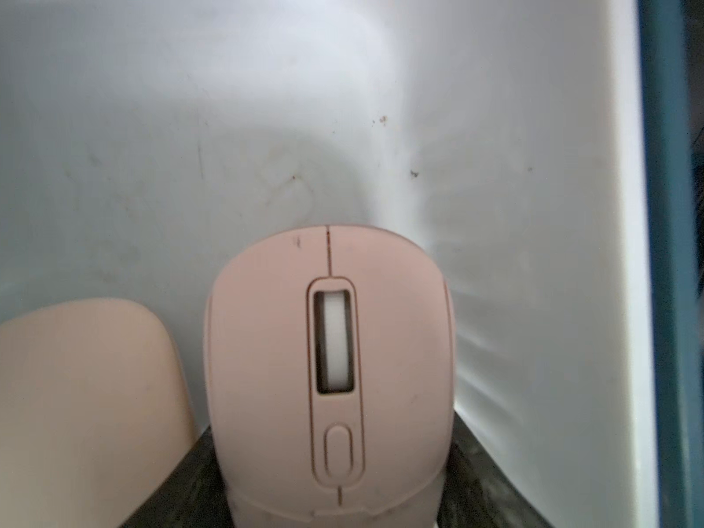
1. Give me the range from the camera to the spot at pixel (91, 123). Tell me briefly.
It's about 7.6 cm away.
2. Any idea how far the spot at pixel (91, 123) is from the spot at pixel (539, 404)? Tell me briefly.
Around 13.6 cm.
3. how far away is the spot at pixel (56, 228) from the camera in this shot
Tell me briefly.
The depth is 7.7 cm.
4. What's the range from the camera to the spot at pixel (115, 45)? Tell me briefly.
It's roughly 7.4 cm from the lens.
